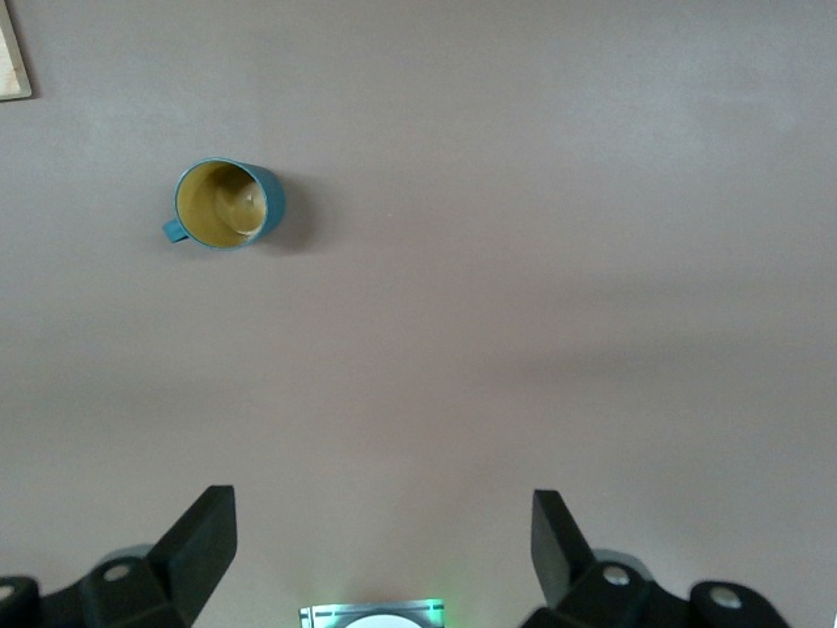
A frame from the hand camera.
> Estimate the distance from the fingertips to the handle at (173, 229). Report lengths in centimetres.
39.9 cm from the fingertips.
